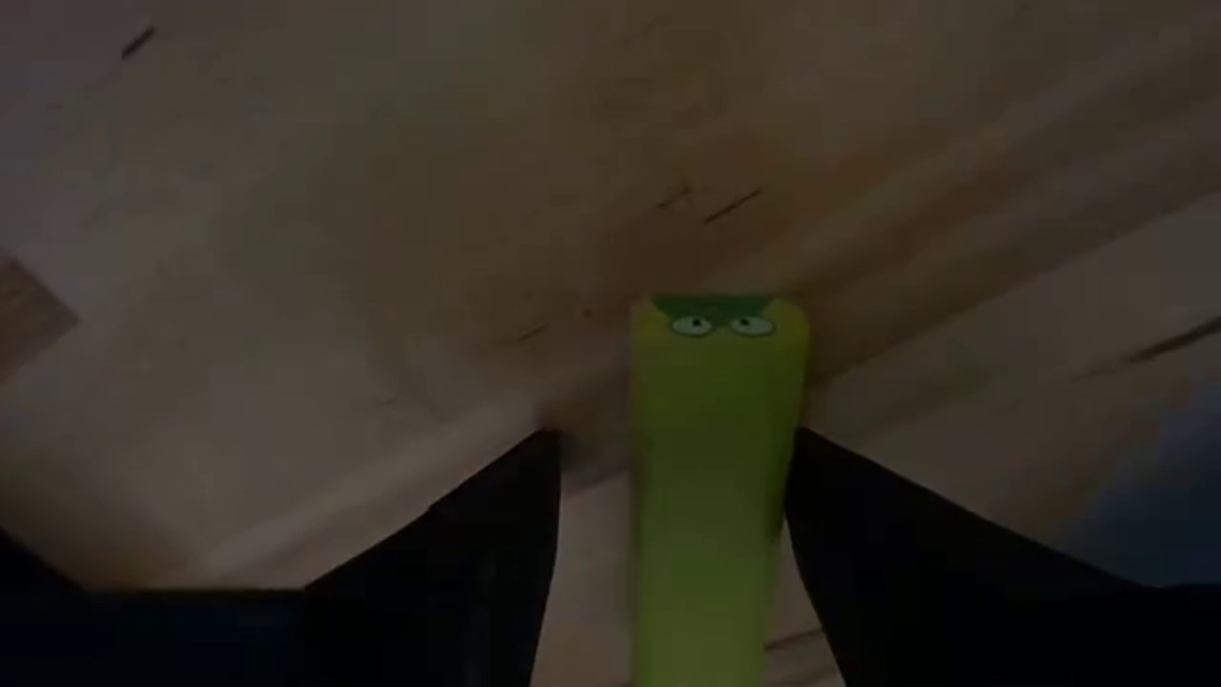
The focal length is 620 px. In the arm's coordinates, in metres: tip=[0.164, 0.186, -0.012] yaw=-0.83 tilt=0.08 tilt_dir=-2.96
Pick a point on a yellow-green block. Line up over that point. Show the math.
Yellow-green block: pixel (710, 499)
Spot straight below the gripper: (671, 456)
Offset right in the picture ≈ 0.006 m
Offset up in the picture ≈ 0.002 m
Picture right, in the arm's axes = (cos(yaw), sin(yaw)) = (cos(-0.83), sin(-0.83)) = (0.675, -0.738)
Picture up, in the arm's axes = (-sin(yaw), cos(yaw)) = (0.738, 0.675)
Move = offset right × picture right + offset up × picture up = 0.006 × (0.675, -0.738) + 0.002 × (0.738, 0.675) = (0.006, -0.003) m
Target = tip + move = (0.164, 0.186) + (0.006, -0.003) = (0.170, 0.183) m
Length of the move = √(0.006² + (-0.003)²) = 0.007 m
Lined up already (within 0.02 m)? 0.007 < 0.02, so yes
